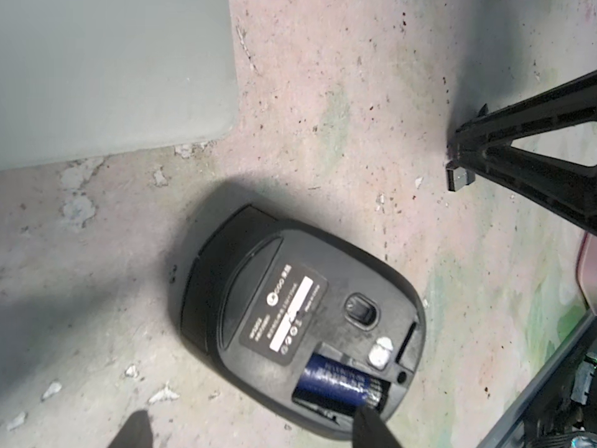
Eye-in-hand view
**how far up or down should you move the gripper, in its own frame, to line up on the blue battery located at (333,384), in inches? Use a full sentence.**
The gripper's vertical error to the blue battery located at (333,384), expressed in its own frame, is 1.0 inches down.

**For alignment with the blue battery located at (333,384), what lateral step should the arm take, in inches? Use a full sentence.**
Relative to the jaws, the side-to-side position of the blue battery located at (333,384) is 1.0 inches to the right.

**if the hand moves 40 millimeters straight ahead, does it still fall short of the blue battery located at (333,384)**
No

